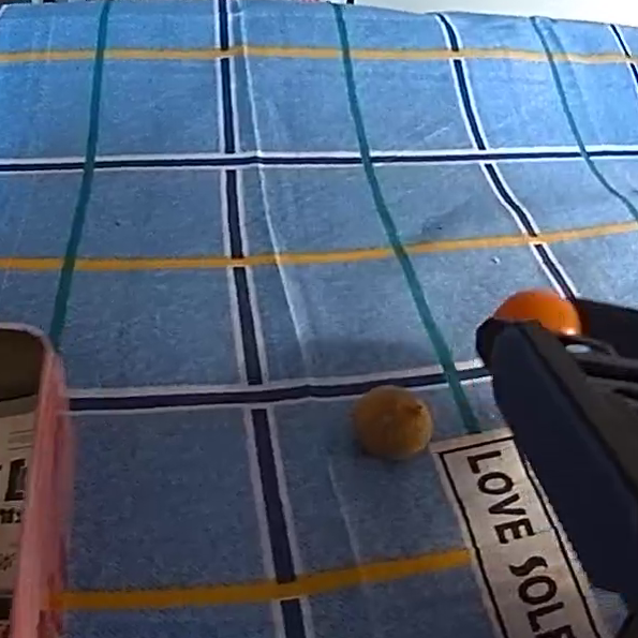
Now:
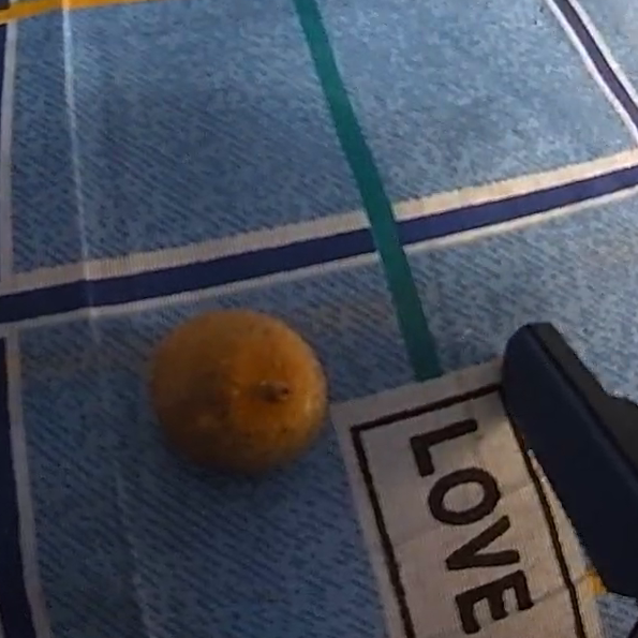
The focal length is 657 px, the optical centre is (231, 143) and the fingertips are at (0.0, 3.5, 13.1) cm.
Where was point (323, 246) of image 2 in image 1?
[422, 379]
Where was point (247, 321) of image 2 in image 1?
[399, 392]
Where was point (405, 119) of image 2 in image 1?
[460, 326]
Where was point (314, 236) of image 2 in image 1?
[418, 374]
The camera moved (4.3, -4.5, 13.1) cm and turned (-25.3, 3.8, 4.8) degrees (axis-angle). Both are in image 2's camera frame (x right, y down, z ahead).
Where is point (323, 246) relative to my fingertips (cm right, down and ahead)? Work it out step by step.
In image 1: (422, 379)
Lens distortion: too large to triangulate
Estimated depth ≈ 12.4 cm
Right of the camera = (x − centre x) × depth / focal length = (323 − 231) × 12.4 / 657 = 1.7 cm
Down from the camera = (y − centre y) × depth / focal length = (246 − 143) × 12.4 / 657 = 1.9 cm
Offset = (right, down, depth) − fingertips = (1.7, 1.9, 12.4) − (0.0, 3.5, 13.1) = (1.7, -1.6, -0.7) cm
Between the fingers? maybe
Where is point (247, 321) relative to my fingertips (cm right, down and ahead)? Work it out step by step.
In image 1: (399, 392)
Lens distortion: too large to triangulate
Estimated depth ≈ 9.6 cm
Right of the camera = (x − centre x) × depth / focal length = (247 − 231) × 9.6 / 657 = 0.2 cm
Down from the camera = (y − centre y) × depth / focal length = (321 − 143) × 9.6 / 657 = 2.6 cm
Offset = (right, down, depth) − fingertips = (0.2, 2.6, 9.6) − (0.0, 3.5, 13.1) = (0.2, -0.9, -3.5) cm
Between the fingers? maybe
